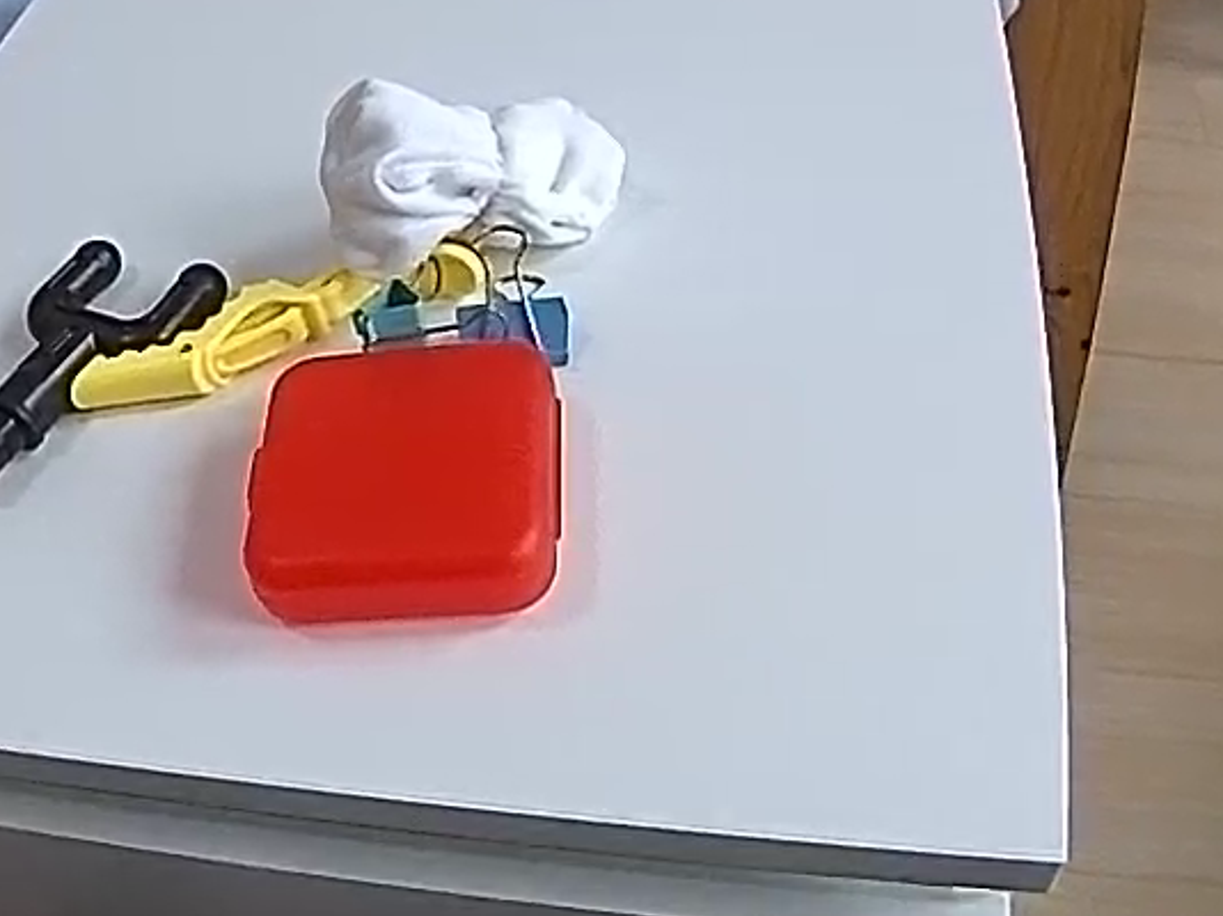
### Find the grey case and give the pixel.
Not visible

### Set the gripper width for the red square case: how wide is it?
6.5 centimeters

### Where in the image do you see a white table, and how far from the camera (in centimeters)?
(745, 717), 26.0 centimeters

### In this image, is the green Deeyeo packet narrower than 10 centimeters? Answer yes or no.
Not found

